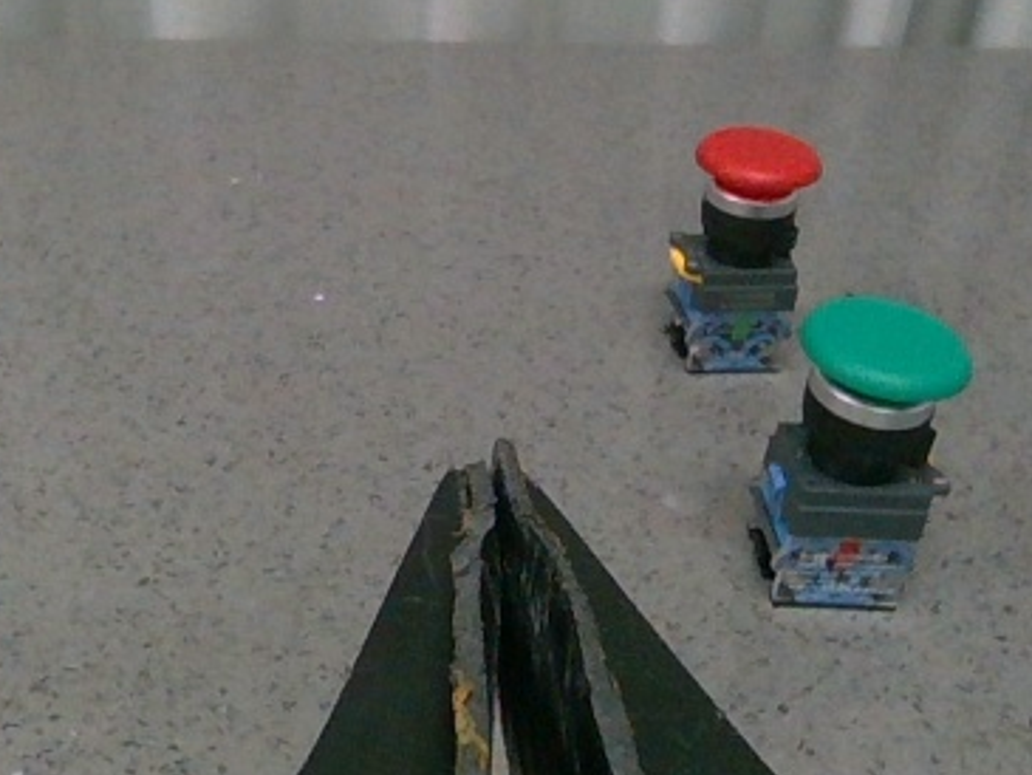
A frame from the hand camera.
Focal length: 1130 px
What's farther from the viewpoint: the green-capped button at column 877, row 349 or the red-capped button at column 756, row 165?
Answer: The red-capped button.
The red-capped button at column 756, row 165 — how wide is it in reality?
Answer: ~3.7 cm.
